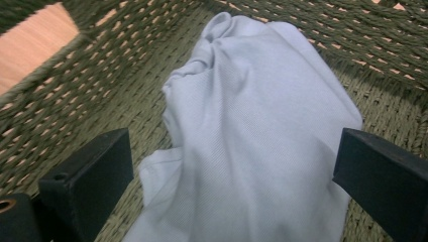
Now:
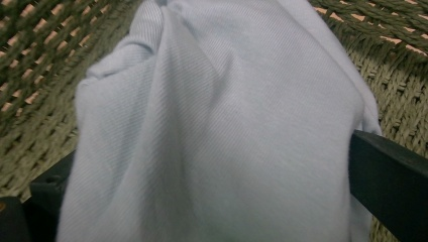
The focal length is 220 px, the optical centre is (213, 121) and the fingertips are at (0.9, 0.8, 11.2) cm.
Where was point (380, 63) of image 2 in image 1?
[352, 77]
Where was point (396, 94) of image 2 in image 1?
[363, 98]
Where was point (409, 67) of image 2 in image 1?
[372, 80]
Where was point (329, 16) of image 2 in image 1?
[317, 45]
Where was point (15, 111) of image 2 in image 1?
[96, 102]
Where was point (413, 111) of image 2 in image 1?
[374, 110]
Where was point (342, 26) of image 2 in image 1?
[326, 52]
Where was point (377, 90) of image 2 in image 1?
[349, 95]
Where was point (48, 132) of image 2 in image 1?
[118, 117]
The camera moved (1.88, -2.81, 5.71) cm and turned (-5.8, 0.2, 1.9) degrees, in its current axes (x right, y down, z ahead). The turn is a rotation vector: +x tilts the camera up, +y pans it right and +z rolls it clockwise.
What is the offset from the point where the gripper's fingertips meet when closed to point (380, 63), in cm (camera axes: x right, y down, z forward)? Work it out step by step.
In image 1: (352, 77)
Lens distortion: small
Corrected for the turn = (352, 77) rotated by (5.8, -0.2, -1.9) degrees = (353, 49)
Parallax in x = 353 − 380 = -27 px
Pixels from centre = 353 − 213 = 140 px
Depth = (focal length × move right − pixels from centre × move ahead) / parallax = (220 × 1.88 − 140 × 5.71) / (-27) = (413.6 − 799.4) / (-27) = -385.8 / (-27) = 14.3 cm
Right of the camera ≈ 11.0 cm
Down from the camera ≈ -3.9 cm
Offset = (right, down, depth) − fingertips = (11.0, -3.9, 14.3) − (0.9, 0.8, 11.2) = (10.1, -4.7, 3.1) cm
Between the fingers? no
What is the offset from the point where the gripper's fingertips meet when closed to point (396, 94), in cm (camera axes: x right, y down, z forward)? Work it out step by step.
In image 1: (363, 98)
Lens distortion: small
Corrected for the turn = (363, 98) rotated by (5.8, -0.2, -1.9) degrees = (363, 70)
Parallax in x = 363 − 396 = -33 px
Pixels from centre = 363 − 213 = 150 px
Depth = (focal length × move right − pixels from centre × move ahead) / parallax = (220 × 1.88 − 150 × 5.71) / (-33) = (413.6 − 856.5) / (-33) = -442.9 / (-33) = 13.4 cm
Right of the camera ≈ 11.3 cm
Down from the camera ≈ -1.7 cm
Offset = (right, down, depth) − fingertips = (11.3, -1.7, 13.4) − (0.9, 0.8, 11.2) = (10.4, -2.5, 2.2) cm
Between the fingers? no
